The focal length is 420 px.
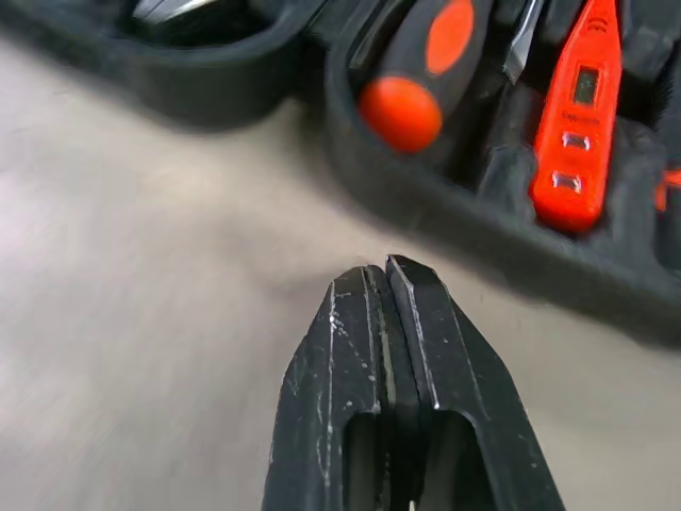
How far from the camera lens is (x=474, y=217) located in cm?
9.2

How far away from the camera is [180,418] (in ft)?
0.277

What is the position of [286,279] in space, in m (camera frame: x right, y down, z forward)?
(-0.013, 0.005, 0.100)

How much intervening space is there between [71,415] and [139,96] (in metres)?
0.073

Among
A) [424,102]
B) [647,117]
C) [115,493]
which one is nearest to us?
[115,493]

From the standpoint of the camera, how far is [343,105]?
0.091 metres

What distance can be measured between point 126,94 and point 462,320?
9.8 centimetres

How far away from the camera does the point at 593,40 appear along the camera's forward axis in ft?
0.395

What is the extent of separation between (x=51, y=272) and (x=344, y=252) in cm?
6.6

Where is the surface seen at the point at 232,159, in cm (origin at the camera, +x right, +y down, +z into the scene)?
(-2.8, -2.6, 10.8)

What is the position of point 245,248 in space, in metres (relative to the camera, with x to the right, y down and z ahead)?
(-0.023, -0.002, 0.101)

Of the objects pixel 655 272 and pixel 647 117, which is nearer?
pixel 655 272

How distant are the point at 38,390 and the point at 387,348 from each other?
7.0 centimetres

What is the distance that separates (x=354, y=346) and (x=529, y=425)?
0.026 meters

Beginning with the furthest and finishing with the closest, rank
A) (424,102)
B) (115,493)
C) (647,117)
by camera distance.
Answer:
1. (647,117)
2. (424,102)
3. (115,493)

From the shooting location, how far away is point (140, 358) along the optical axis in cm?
8.7

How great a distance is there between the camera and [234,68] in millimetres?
91

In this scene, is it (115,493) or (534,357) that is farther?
(534,357)

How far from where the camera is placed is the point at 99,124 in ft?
0.342

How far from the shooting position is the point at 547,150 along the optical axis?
0.103 metres

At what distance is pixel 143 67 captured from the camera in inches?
3.45

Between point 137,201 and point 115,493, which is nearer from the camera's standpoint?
point 115,493

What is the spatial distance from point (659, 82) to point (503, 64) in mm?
49
